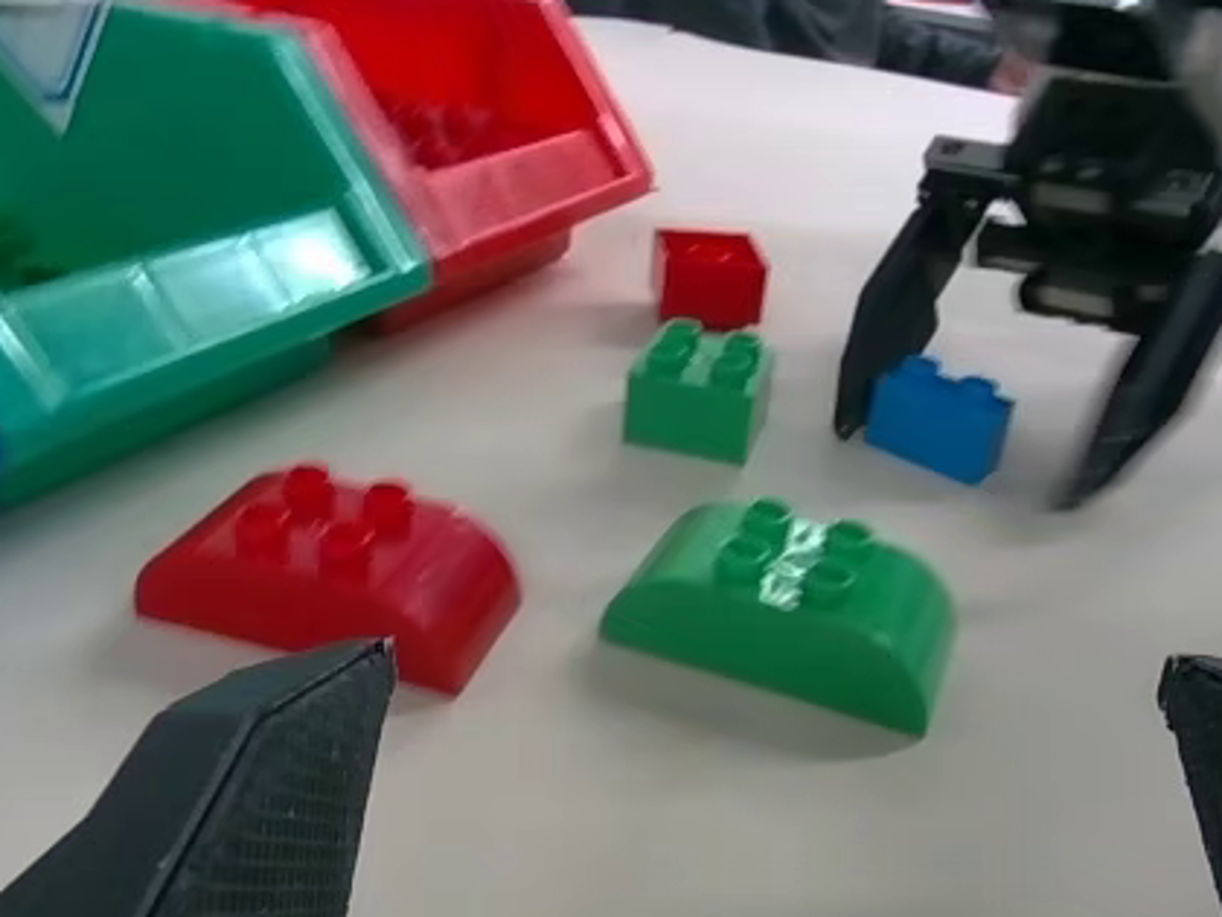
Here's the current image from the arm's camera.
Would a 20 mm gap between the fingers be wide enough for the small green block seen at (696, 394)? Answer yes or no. No.
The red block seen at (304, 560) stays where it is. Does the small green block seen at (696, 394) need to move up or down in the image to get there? Down.
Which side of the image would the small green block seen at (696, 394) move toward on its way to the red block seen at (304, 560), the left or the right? Left.
